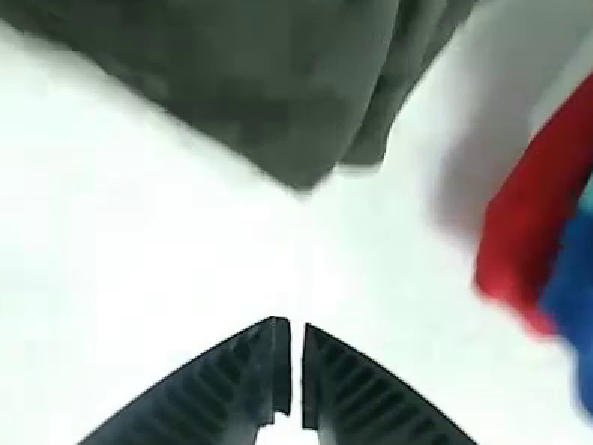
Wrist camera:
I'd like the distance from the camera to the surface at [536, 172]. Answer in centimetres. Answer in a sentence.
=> Looking through the camera, the surface at [536, 172] is about 17.2 cm away.
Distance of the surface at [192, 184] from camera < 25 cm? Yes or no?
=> yes
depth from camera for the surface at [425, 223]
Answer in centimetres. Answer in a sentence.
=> From the viewpoint of this photo, the surface at [425, 223] is 20.0 cm away.
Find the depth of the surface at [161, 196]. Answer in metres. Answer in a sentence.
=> In camera coordinates, the surface at [161, 196] has a depth of 0.191 m.
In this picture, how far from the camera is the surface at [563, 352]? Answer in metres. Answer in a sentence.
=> Measured from the camera, the surface at [563, 352] is 0.211 m away.
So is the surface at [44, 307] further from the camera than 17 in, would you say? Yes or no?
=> no
